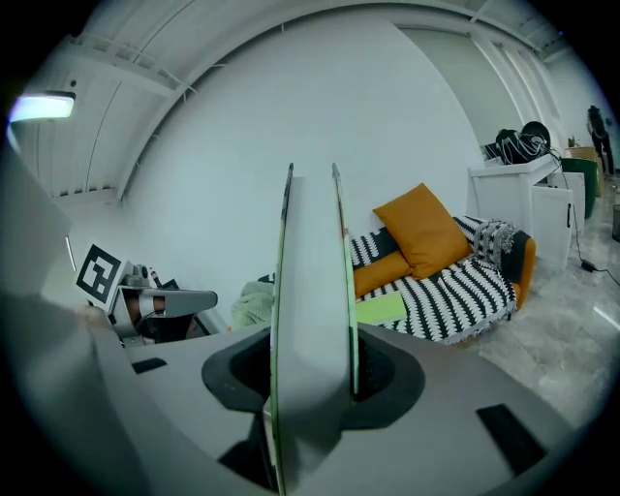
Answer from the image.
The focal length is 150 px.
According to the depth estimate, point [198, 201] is 111.0 cm from the camera.
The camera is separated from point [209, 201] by 109.2 cm.
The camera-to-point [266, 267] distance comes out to 118.3 cm.
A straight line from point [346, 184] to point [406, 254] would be 58.1 cm long.
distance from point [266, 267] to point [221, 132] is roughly 122.3 cm
